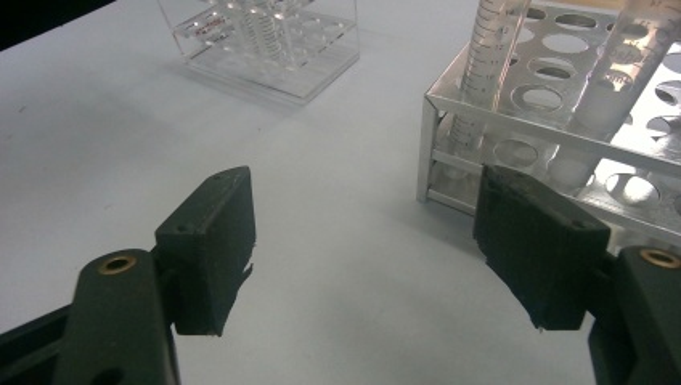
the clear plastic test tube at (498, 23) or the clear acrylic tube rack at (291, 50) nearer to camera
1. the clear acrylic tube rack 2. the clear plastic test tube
2
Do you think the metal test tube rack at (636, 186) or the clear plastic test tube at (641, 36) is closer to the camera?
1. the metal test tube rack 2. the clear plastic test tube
2
